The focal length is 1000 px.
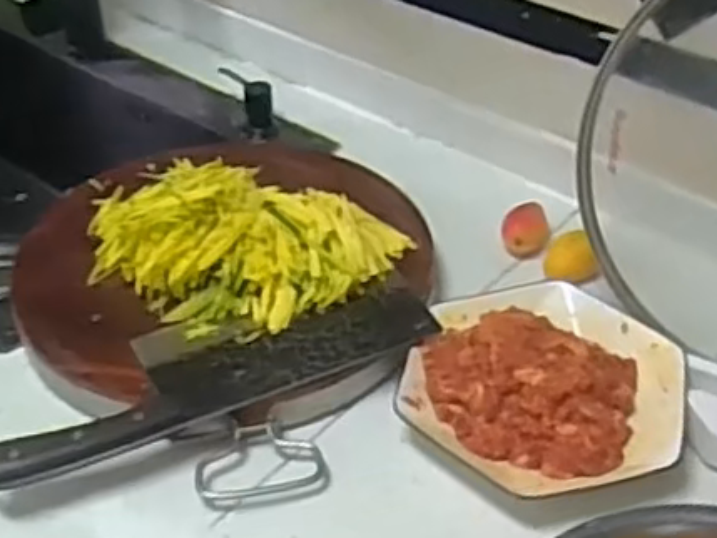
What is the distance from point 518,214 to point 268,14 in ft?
1.30

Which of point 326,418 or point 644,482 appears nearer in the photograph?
point 644,482

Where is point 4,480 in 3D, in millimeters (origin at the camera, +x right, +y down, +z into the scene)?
(-223, 133, 635)

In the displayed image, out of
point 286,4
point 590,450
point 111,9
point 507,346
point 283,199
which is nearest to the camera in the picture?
point 590,450

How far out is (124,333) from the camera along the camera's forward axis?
728 millimetres

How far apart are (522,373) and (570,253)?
185 millimetres

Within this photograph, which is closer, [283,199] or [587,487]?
[587,487]

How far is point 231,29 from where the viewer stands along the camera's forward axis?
1132 mm

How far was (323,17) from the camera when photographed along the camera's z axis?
1041 mm

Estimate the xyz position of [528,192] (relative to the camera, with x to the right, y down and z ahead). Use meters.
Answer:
(0.159, -0.071, 0.928)

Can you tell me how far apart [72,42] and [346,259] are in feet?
1.89

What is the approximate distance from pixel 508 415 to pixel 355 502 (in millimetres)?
118

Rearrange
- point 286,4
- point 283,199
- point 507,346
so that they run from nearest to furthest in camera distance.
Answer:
point 507,346 < point 283,199 < point 286,4

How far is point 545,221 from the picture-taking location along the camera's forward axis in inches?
34.27

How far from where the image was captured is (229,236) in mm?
749

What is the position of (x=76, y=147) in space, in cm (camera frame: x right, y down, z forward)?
(-41.0, -17.6, 146.3)

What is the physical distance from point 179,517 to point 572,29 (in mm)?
507

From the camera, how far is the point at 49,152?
4.795ft

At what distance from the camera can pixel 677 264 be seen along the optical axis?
2.783ft

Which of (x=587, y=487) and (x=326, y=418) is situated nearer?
(x=587, y=487)

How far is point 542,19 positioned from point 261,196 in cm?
29.3

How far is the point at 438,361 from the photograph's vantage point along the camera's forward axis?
0.70m

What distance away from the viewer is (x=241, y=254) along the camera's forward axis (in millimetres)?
749
